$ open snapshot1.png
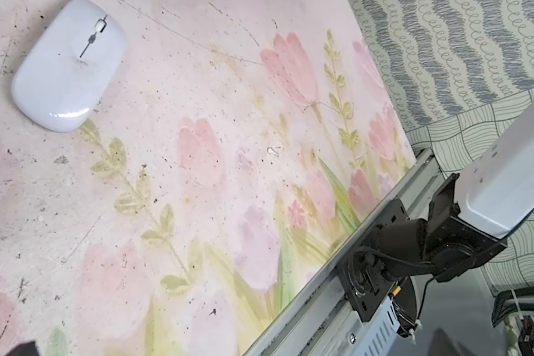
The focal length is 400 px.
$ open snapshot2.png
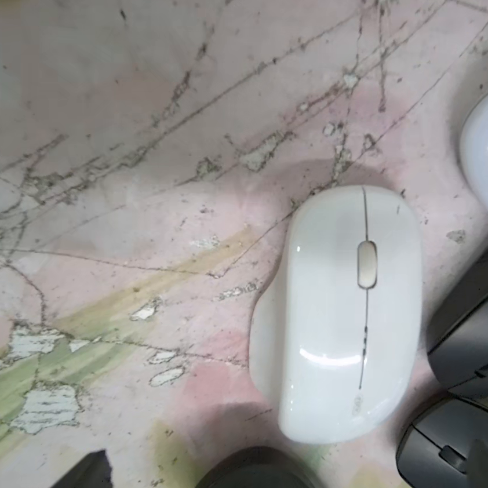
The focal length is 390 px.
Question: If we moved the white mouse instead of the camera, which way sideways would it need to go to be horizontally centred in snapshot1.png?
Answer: Right.

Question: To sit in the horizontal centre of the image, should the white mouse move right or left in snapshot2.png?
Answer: Left.

